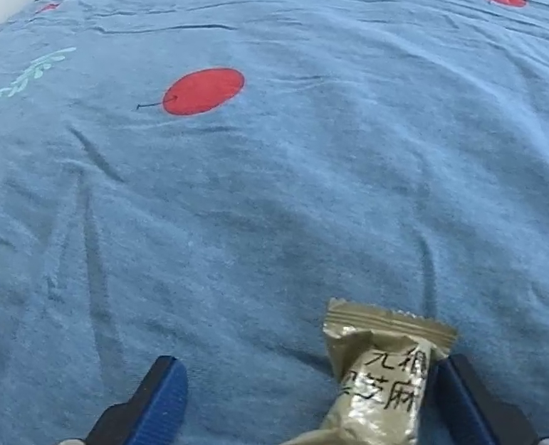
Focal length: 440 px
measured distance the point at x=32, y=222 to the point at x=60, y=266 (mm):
35
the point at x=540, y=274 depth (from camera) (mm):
122
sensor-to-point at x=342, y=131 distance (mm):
180
